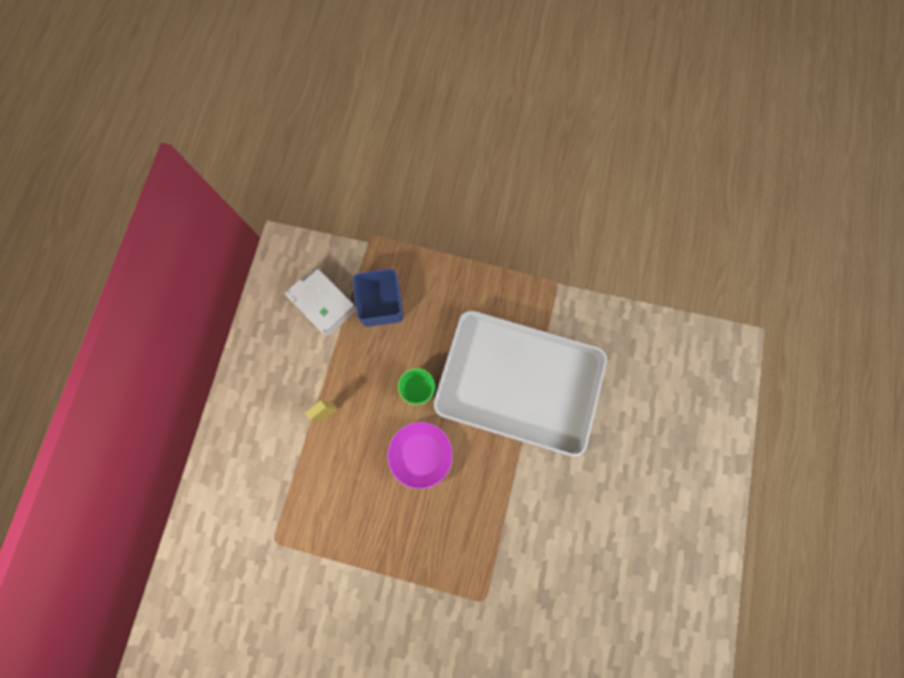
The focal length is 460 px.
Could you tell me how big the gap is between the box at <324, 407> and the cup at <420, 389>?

~13.6 cm

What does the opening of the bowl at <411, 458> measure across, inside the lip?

~12.5 cm

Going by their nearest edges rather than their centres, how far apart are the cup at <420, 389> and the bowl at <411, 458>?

~3.5 cm

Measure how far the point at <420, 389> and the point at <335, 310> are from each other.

~24.3 cm

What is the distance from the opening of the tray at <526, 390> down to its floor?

~4.5 cm

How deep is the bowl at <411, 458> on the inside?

~3.1 cm

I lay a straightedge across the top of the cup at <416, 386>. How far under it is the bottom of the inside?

~5.4 cm

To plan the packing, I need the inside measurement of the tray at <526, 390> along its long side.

~30.5 cm

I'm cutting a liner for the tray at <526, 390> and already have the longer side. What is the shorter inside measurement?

~21.7 cm

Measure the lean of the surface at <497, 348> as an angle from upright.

~90 deg

